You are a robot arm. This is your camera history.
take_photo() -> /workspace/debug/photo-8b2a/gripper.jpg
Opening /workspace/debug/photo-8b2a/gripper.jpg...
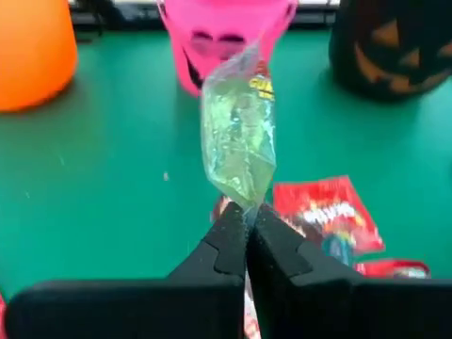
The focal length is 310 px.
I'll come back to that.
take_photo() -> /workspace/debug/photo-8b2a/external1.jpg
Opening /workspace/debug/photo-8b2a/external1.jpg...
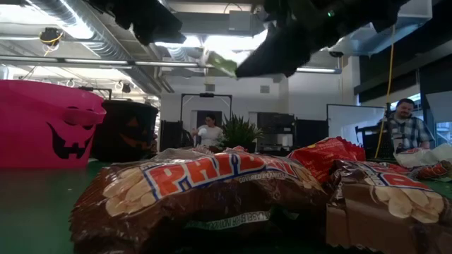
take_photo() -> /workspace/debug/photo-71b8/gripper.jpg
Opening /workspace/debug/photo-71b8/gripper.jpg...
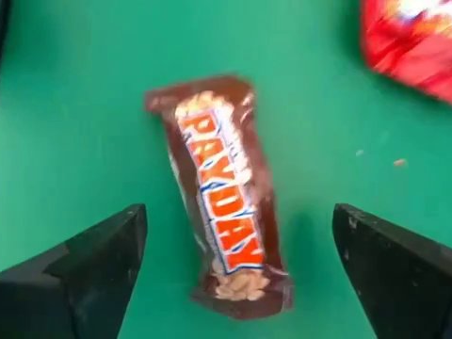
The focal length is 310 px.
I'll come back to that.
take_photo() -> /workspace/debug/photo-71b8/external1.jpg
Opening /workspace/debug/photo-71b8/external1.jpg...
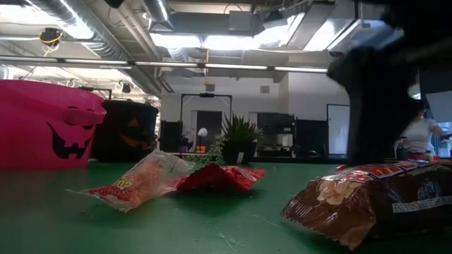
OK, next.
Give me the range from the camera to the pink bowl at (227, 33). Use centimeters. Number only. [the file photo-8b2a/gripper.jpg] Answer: 29.4
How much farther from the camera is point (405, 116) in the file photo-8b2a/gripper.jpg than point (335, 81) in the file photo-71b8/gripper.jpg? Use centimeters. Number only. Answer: 24.1
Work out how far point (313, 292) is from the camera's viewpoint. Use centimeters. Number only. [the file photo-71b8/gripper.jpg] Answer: 13.3
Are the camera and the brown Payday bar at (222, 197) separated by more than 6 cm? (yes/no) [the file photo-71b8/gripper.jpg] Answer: yes
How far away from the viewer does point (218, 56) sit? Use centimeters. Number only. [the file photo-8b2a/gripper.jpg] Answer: 31.3
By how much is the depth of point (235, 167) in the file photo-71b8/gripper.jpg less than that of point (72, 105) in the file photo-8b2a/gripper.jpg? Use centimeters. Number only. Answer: 22.7
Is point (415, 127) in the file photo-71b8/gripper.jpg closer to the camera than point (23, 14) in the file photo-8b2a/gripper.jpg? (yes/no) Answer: yes
